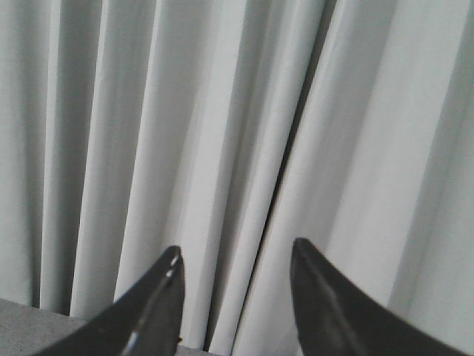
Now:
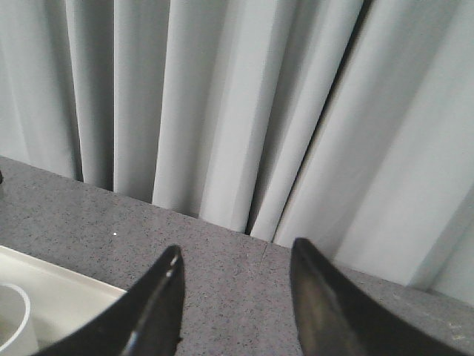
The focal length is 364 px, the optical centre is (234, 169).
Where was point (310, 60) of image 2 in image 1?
[251, 185]
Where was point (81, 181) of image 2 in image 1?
[37, 307]
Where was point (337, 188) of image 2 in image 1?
[285, 295]
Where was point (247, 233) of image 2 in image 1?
[206, 350]
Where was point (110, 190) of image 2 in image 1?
[67, 314]
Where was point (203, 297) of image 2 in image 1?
out of view
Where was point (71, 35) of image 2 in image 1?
[47, 171]
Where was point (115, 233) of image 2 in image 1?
out of view
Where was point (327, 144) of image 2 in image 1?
[272, 255]
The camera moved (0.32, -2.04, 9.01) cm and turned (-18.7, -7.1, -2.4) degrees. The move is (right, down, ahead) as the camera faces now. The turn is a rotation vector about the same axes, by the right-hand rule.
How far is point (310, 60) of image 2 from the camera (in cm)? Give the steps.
Same point in image 1: (251, 185)
Lens distortion: small
With the camera's turn undone = (251, 185) rotated by (18.7, 7.1, 2.4) degrees = (301, 64)
Shift in x = 301 − 310 = -9 px, too small to triangulate
Depth ≈ 51.3 cm
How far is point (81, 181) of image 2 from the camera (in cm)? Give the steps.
Same point in image 1: (37, 307)
Lens distortion: small
With the camera's turn undone = (37, 307) rotated by (18.7, 7.1, 2.4) degrees = (99, 172)
Shift in x = 99 − 81 = 18 px
Pixels from centre = 99 − 234 = -135 px
Depth = (focal length × move right − pixels from centre × move ahead) / shift = (364 × 0.32 − (-135) × 9.01) / 18 = (116.48 − (-1216.35)) / 18 = 1332.83 / 18 = 74.0 cm
